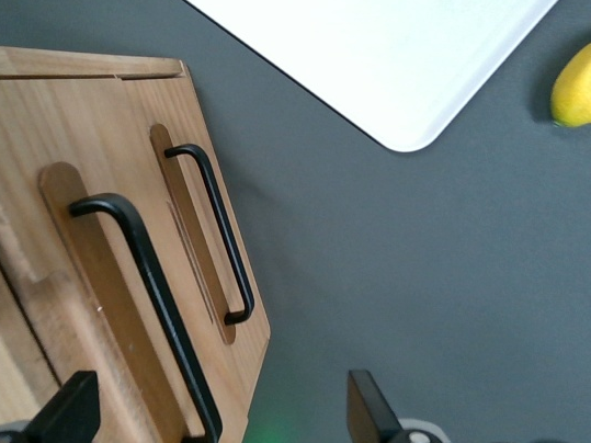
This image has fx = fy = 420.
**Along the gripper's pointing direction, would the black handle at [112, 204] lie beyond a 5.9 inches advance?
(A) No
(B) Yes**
(A)

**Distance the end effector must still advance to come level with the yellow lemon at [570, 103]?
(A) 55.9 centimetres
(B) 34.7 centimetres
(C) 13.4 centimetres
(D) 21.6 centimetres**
(D)

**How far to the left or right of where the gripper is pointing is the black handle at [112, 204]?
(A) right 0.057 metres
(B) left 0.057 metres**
(B)

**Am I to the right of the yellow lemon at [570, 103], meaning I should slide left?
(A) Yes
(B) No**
(B)

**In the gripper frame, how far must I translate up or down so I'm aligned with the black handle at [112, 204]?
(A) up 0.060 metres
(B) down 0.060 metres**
(A)

